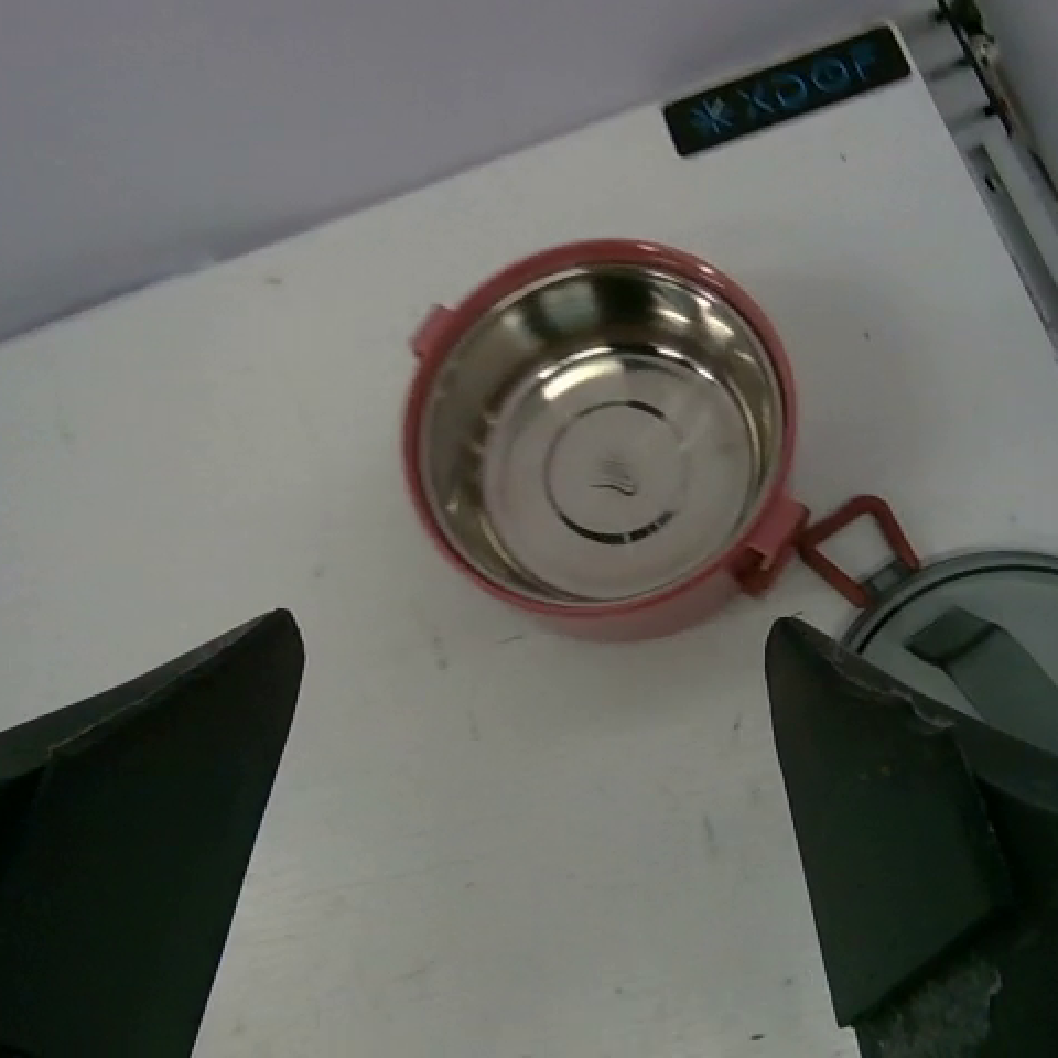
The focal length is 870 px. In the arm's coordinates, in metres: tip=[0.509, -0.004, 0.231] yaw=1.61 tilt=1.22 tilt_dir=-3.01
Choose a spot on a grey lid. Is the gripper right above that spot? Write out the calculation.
Grey lid: pixel (1048, 649)
Spot straight below the gripper: (671, 743)
Gap right in the image ≈ 0.137 m
Gap up in the image ≈ 0.029 m
Image right, in the arm's axes = (cos(yaw), sin(yaw)) = (cos(1.61), sin(1.61)) = (-0.039, 0.999)
Image up, in the arm's axes = (-sin(yaw), cos(yaw)) = (-0.999, -0.039)
Move = gap right · image right + gap up · image up = 0.137 · (-0.039, 0.999) + 0.029 · (-0.999, -0.039) = (-0.034, 0.136) m
New position = tip + move = (0.509, -0.004) + (-0.034, 0.136) = (0.475, 0.132) m
Length of the move = √((-0.034)² + 0.136²) = 0.140 m
Lined up (within 0.02 m)? 0.140 ≥ 0.02, so no
